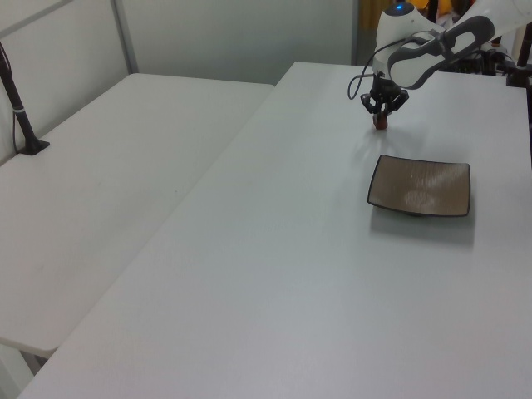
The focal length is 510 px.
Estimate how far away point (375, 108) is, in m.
1.44
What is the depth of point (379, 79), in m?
1.33
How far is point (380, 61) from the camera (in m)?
1.28
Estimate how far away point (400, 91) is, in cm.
138.8
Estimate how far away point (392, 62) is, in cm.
116.6
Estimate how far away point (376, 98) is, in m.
1.40
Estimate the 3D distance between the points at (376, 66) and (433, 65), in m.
0.22
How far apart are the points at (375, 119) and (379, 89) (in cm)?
13.1
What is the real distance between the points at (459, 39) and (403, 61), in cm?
13.2
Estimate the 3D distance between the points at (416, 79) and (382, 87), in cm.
19.7
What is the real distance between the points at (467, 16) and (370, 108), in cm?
42.8
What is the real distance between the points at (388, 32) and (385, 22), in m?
0.02
